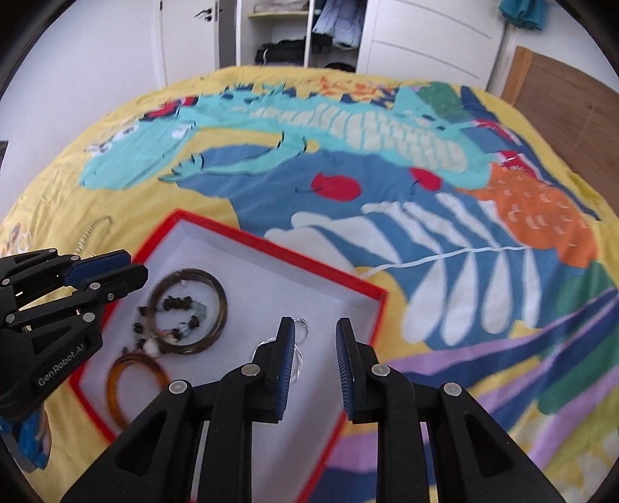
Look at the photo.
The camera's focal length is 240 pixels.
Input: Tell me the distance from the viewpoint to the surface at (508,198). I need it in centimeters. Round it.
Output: 28
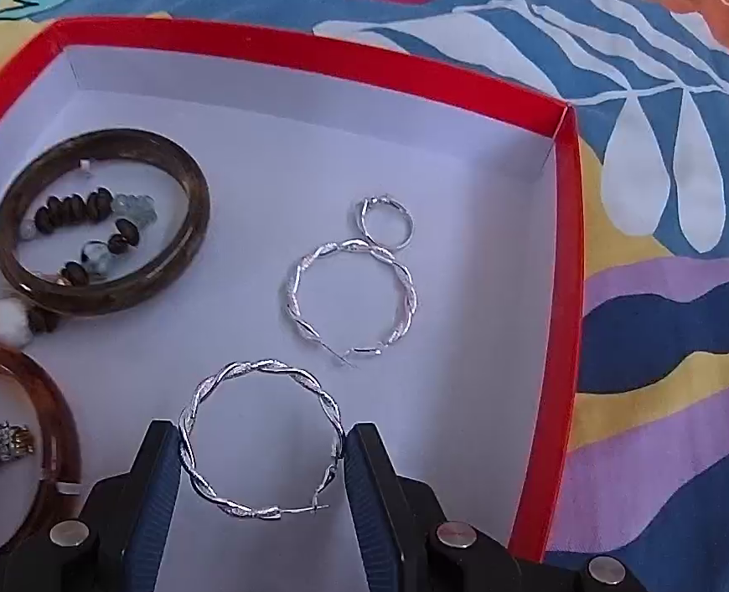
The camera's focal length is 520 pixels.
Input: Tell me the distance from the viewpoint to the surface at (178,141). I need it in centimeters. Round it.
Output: 18
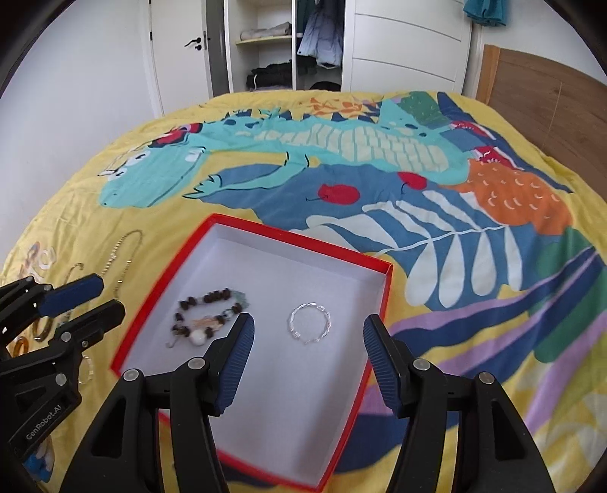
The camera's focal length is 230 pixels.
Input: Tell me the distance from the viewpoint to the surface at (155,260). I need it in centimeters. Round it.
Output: 26
